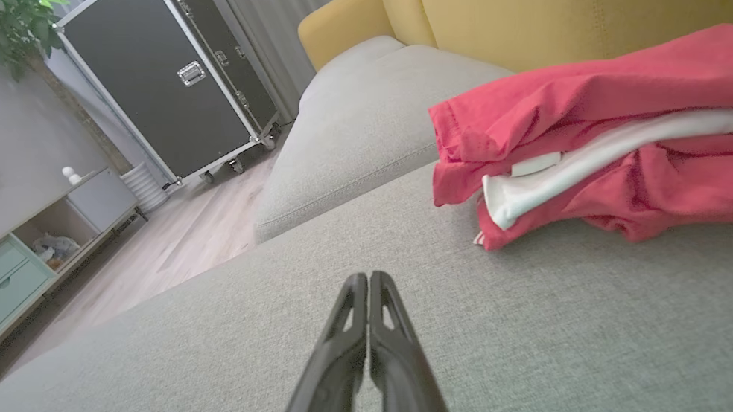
From the lens, the garment at pixel (652, 82) is about seventeen centimetres away.
In terms of distance to the camera, between the black flight case at pixel (163, 69) and the spot at pixel (632, 1) the larger belongs to the black flight case at pixel (163, 69).
The segment joining the garment at pixel (652, 82) and the black flight case at pixel (163, 69) has a length of two hundred seventy-five centimetres.
When the spot at pixel (448, 47) and the spot at pixel (387, 173) are compared by camera distance, the farther is the spot at pixel (448, 47).
The spot at pixel (46, 60) appears at a camera distance of two hundred eighty-seven centimetres.
Relative to the camera, the spot at pixel (490, 394) sits at a depth of sixteen centimetres.
Measured from the camera, the farther of the spot at pixel (10, 145) and the spot at pixel (731, 329) is the spot at pixel (10, 145).
